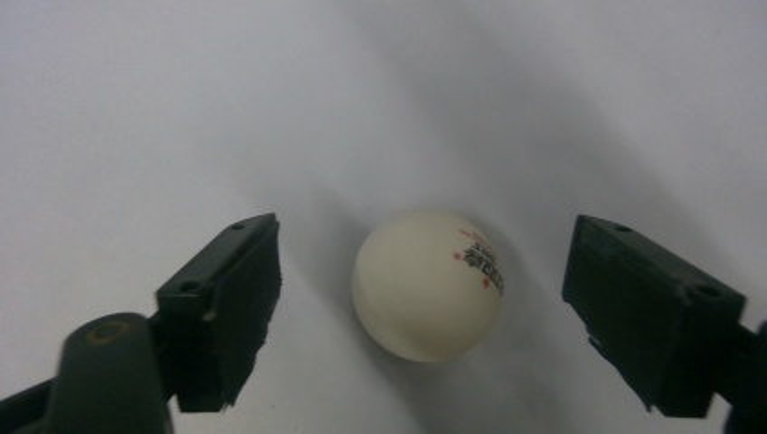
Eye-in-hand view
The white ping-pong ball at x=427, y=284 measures 3.8 centimetres across.
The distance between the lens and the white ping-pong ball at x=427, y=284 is 9.1 centimetres.
